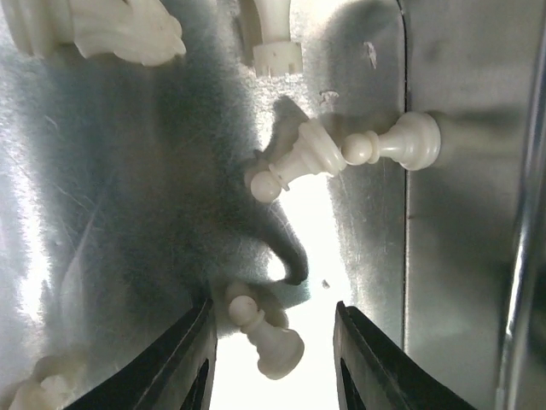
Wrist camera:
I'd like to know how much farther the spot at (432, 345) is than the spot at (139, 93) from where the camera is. Approx. 2.7 cm.
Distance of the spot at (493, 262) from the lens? Approx. 7.6 cm.
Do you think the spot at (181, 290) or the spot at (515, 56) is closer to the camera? The spot at (515, 56).
